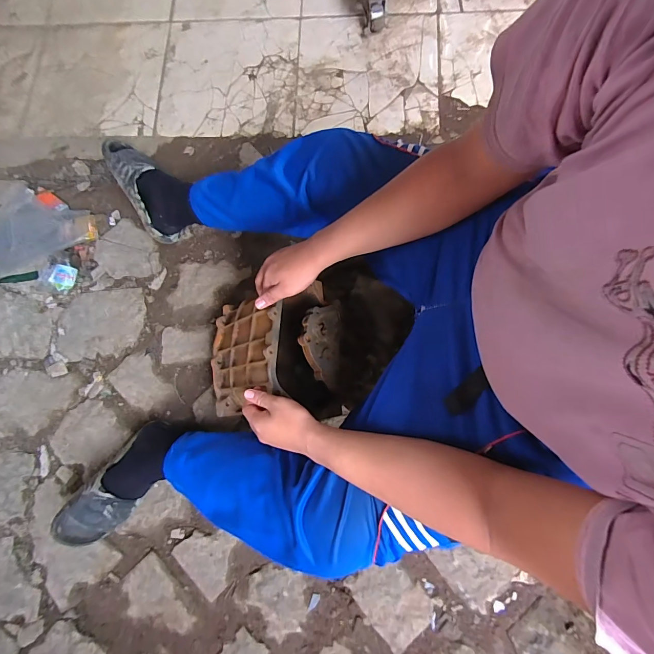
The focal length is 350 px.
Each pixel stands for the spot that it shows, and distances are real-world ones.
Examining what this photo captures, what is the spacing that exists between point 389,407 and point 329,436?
0.094 meters

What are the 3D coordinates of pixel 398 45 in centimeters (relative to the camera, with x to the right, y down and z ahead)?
(20.7, -82.0, 100.7)

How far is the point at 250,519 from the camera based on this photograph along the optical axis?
1.951 feet

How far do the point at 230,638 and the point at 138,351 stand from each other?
68.4 centimetres

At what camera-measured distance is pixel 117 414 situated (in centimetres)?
87.6

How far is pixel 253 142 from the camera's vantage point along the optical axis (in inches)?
38.86

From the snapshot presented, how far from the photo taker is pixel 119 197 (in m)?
0.985

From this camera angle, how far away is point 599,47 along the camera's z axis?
0.223 metres

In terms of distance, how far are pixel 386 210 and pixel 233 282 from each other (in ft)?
1.734

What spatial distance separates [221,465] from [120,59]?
1175 mm

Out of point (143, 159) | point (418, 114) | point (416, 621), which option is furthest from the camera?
point (418, 114)

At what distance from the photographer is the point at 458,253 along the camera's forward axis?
1.668 feet

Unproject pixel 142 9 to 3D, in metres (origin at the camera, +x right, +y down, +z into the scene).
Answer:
(-0.559, -0.963, 1.040)

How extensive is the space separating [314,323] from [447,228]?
0.292m

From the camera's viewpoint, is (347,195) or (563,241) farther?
(347,195)

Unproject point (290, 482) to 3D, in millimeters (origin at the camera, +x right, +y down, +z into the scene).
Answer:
(-56, 239, 553)

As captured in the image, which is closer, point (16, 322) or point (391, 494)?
point (391, 494)

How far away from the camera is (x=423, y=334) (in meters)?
0.519

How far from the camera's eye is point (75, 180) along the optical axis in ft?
3.173

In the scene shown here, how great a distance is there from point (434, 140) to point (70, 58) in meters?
1.098

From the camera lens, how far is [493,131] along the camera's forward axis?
0.363 metres

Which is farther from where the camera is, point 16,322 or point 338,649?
point 16,322

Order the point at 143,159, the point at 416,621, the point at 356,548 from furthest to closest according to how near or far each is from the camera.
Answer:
the point at 143,159 → the point at 416,621 → the point at 356,548
